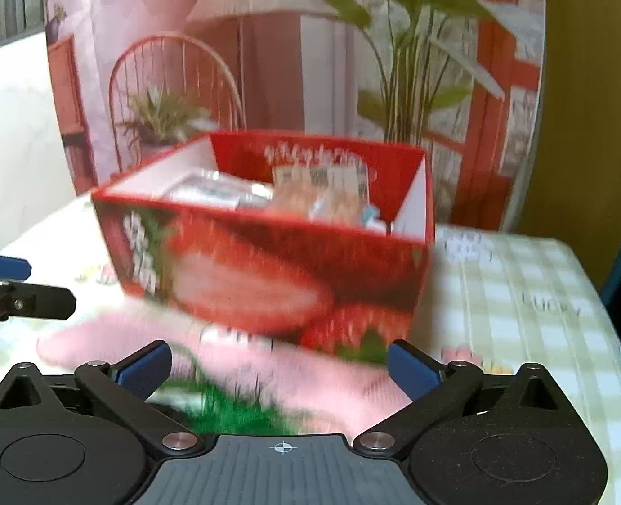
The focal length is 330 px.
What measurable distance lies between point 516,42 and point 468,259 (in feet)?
1.133

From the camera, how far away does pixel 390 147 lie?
0.392m

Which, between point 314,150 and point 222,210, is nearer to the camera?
point 222,210

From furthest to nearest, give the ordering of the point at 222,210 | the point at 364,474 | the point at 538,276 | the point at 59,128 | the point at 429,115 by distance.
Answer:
the point at 59,128
the point at 429,115
the point at 538,276
the point at 222,210
the point at 364,474

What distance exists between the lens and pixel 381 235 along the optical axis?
206 millimetres

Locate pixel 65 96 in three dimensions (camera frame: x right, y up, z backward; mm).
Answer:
(-716, 481, -724)

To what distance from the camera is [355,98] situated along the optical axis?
530 millimetres

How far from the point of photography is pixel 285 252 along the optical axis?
235mm

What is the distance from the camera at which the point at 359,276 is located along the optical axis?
226 millimetres

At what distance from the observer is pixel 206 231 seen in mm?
250

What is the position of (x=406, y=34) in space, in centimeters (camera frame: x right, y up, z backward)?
(15.9, 34.2, -43.4)

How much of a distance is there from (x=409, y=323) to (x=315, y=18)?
48.9 cm

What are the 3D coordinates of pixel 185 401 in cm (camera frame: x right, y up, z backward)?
(-9.8, -11.9, -23.7)

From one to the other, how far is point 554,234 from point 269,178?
1.691ft

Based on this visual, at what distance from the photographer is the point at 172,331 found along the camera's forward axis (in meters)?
0.301

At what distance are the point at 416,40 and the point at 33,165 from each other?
4.013 ft

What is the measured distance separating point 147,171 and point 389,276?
297 millimetres

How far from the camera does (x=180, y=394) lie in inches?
9.50

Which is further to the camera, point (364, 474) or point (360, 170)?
point (360, 170)

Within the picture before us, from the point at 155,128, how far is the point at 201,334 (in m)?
0.558

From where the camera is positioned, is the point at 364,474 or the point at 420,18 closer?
the point at 364,474

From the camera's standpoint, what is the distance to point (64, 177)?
964 millimetres

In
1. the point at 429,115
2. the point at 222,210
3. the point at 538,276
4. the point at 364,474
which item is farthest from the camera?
the point at 429,115
